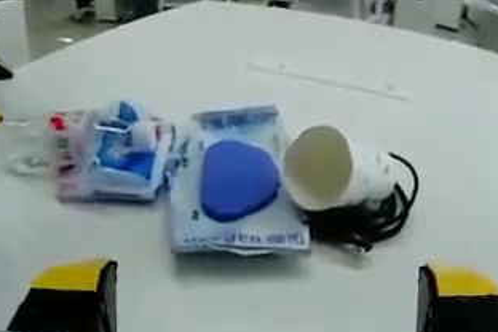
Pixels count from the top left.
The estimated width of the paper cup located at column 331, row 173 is 0.060 metres.
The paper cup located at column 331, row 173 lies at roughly 0.251 metres from the camera.
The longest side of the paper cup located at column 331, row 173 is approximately 0.090 metres.
